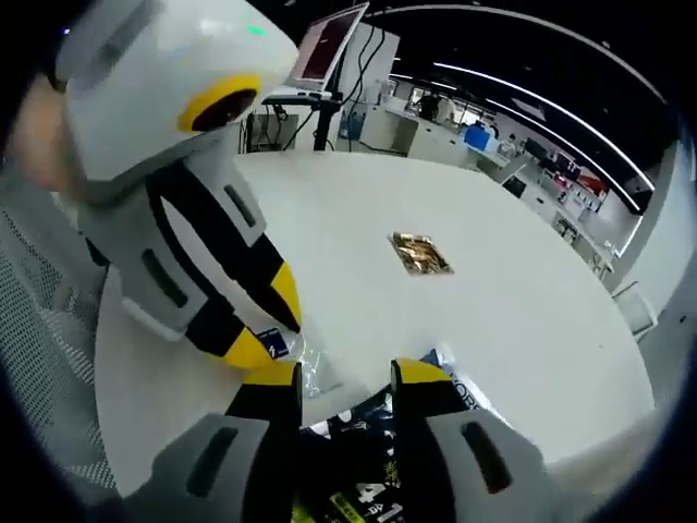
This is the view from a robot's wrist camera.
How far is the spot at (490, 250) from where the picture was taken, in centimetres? approx. 31.5 centimetres
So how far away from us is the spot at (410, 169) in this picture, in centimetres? approx. 51.6 centimetres
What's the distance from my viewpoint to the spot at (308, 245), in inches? approx. 8.9 inches
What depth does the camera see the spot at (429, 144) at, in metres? approx. 2.358 metres
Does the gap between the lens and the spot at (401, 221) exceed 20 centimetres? yes
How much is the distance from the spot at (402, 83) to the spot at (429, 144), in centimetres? approx. 337.4 centimetres
